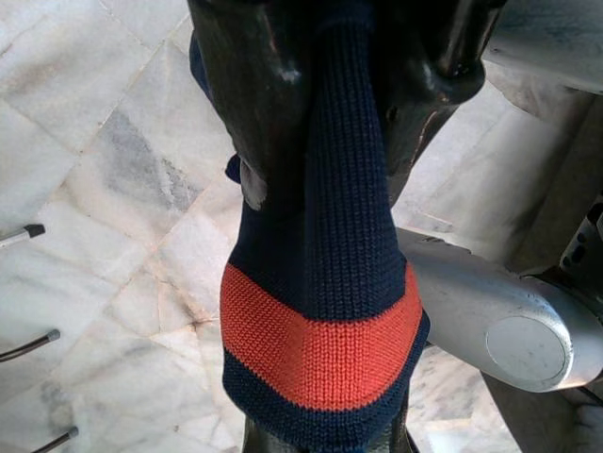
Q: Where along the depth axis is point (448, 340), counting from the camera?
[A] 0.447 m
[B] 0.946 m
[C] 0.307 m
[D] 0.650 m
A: C
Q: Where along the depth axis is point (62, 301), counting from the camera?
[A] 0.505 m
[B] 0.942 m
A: B
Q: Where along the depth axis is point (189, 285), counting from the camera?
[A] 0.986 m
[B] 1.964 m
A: A
